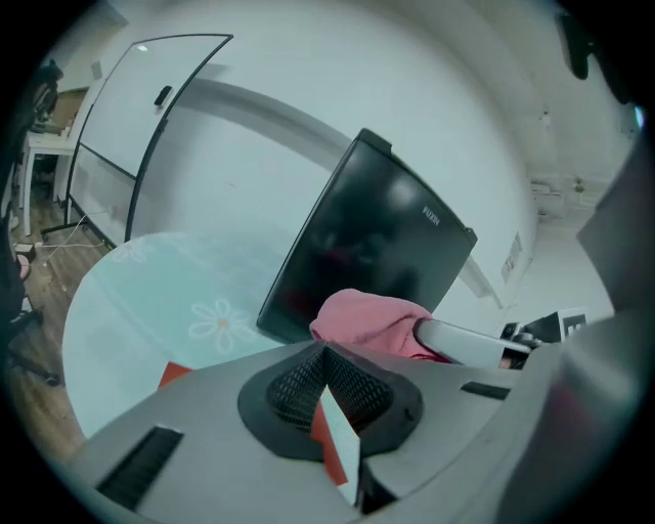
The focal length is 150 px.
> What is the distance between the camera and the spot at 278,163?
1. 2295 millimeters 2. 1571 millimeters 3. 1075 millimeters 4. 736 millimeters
4. 736 millimeters
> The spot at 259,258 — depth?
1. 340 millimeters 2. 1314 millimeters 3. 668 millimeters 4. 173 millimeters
3. 668 millimeters
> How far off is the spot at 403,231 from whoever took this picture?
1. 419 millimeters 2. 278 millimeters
2. 278 millimeters
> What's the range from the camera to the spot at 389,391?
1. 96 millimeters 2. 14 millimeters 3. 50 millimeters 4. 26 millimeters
3. 50 millimeters
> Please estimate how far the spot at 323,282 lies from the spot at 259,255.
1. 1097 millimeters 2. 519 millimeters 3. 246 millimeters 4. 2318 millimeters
2. 519 millimeters
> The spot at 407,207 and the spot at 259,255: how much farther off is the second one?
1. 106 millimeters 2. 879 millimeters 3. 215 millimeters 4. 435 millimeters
4. 435 millimeters
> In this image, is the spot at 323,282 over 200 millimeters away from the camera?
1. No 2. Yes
2. Yes
